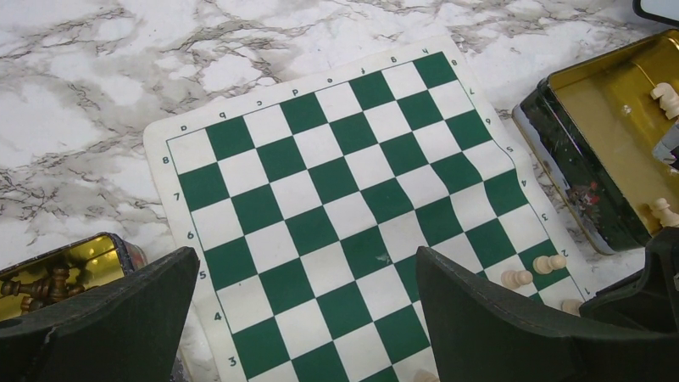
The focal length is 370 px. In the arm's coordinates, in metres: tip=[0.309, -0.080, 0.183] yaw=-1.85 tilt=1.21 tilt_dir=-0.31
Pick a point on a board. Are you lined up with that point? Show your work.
Board: pixel (334, 170)
Spot straight below the gripper: (296, 296)
Gap right in the picture ≈ 0.034 m
Gap up in the picture ≈ 0.114 m
Picture right, in the arm's axes = (cos(yaw), sin(yaw)) = (cos(-1.85), sin(-1.85)) = (-0.276, -0.961)
Picture up, in the arm's axes = (-sin(yaw), cos(yaw)) = (0.961, -0.276)
Move = gap right × picture right + gap up × picture up = 0.034 × (-0.276, -0.961) + 0.114 × (0.961, -0.276) = (0.100, -0.064) m
Goal = tip + move = (0.309, -0.080) + (0.100, -0.064) = (0.409, -0.144) m
Length of the move = √(0.100² + (-0.064)²) = 0.119 m
Lined up (within 0.02 m)? 0.119 ≥ 0.02, so no
